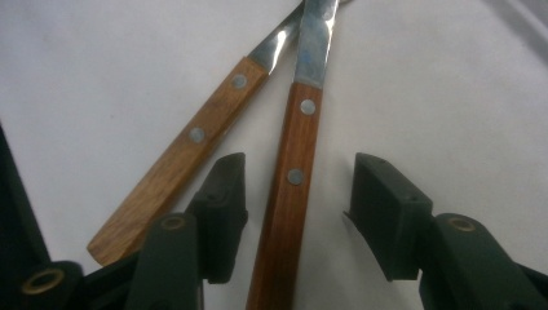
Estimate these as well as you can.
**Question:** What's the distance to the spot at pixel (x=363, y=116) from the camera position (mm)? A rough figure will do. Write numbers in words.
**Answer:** one hundred seventeen millimetres

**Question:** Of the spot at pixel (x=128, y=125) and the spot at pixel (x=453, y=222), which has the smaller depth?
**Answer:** the spot at pixel (x=453, y=222)

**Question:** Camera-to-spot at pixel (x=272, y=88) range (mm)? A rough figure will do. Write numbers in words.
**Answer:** one hundred twenty-three millimetres

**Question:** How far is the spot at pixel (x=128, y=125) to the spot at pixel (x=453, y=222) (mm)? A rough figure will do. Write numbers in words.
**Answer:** one hundred twenty-seven millimetres

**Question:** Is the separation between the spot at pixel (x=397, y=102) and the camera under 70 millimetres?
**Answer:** nope

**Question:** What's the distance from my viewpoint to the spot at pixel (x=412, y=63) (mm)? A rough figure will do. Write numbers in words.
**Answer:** one hundred nineteen millimetres

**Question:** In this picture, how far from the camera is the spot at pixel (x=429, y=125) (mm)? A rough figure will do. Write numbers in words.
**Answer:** one hundred fourteen millimetres

